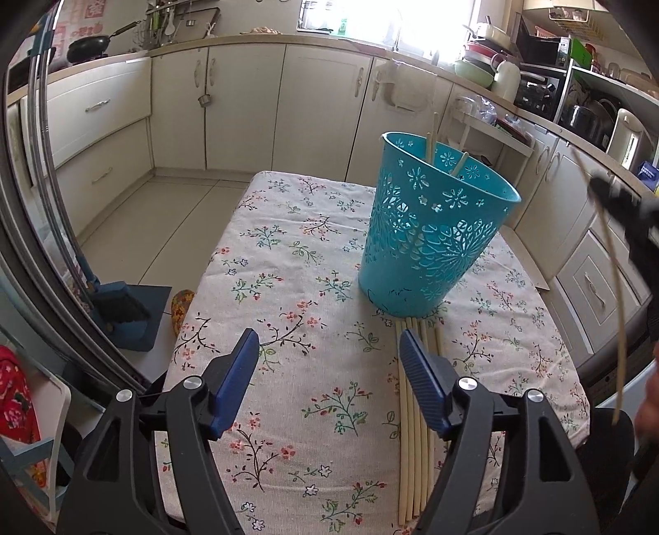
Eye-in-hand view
Who's closer to the camera, the surface at (x=127, y=197) or the teal perforated basket at (x=433, y=230)? Reply in plain English.
The teal perforated basket at (x=433, y=230) is closer to the camera.
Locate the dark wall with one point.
No dark wall in view, so I can't say.
